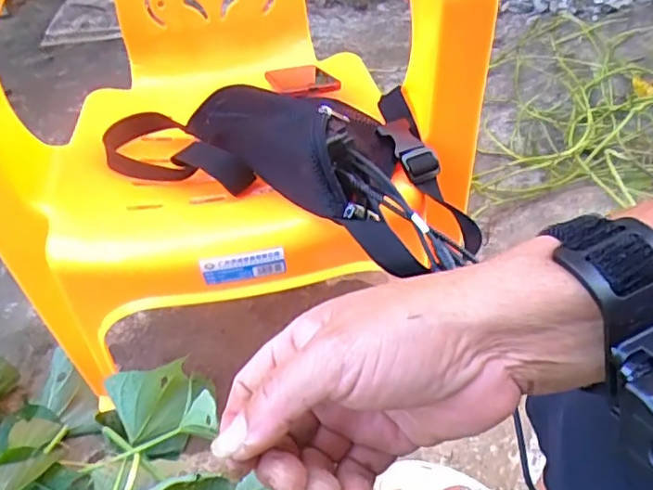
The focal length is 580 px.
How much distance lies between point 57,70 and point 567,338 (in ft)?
5.233

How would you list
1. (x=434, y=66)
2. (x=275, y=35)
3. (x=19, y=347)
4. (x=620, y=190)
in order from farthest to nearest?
(x=620, y=190) > (x=19, y=347) > (x=275, y=35) > (x=434, y=66)

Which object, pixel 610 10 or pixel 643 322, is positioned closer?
pixel 643 322

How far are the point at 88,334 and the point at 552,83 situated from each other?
41.02 inches

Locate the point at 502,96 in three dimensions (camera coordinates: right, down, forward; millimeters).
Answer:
(374, -315, 1233)

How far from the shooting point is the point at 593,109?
1118 mm

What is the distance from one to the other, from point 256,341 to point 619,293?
0.731m

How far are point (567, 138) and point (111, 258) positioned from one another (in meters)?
0.842

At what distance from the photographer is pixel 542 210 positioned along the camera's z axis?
100.3 centimetres

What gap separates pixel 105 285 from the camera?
56.4cm

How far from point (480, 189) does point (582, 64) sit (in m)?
0.509

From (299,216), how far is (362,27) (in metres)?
1.143

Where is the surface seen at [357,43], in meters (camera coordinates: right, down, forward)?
(0.081, -0.524, 1.503)

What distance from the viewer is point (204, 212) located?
1.984 ft

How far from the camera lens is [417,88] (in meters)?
0.634

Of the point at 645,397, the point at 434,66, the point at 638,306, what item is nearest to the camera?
the point at 645,397

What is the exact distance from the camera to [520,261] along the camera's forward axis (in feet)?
0.698

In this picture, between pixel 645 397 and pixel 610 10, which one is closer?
pixel 645 397

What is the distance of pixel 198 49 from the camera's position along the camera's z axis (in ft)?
2.627

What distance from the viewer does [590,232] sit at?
0.703 feet

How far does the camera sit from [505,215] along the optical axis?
38.37 inches

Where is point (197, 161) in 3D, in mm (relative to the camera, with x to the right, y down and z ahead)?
(-129, -82, 575)

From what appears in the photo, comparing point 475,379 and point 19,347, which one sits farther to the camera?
point 19,347
